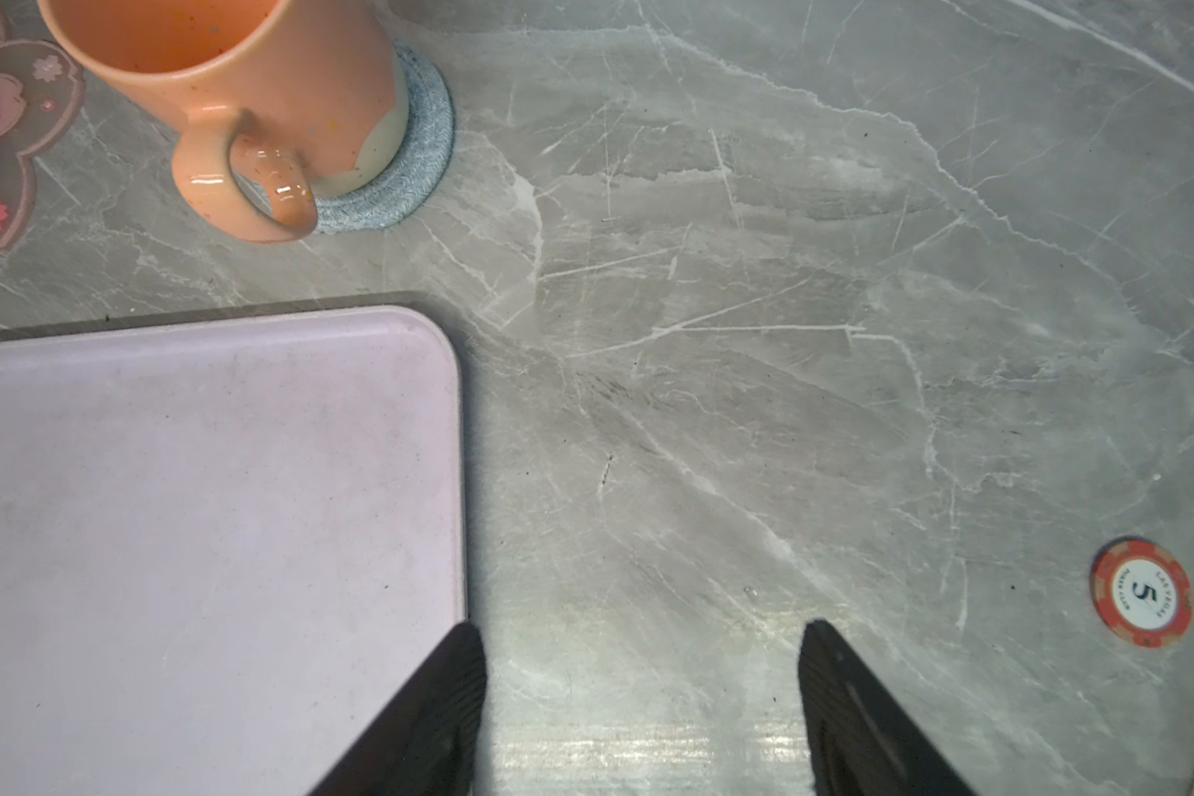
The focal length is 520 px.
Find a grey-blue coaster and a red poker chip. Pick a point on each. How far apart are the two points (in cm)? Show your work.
Grey-blue coaster: at (397, 192), depth ≈ 25.8 cm
Red poker chip: at (1142, 586), depth ≈ 22.1 cm
Offset in the image plane ≈ 37.1 cm
Depth offset = 25.8 − 22.1 = 3.7 cm
Straight-line distance = √(offset in the image plane² + depth offset²) = √(37.1² + 3.7²) = 37.3 cm
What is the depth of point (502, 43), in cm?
27.8
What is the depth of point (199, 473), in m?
0.24
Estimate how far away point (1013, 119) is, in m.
0.26
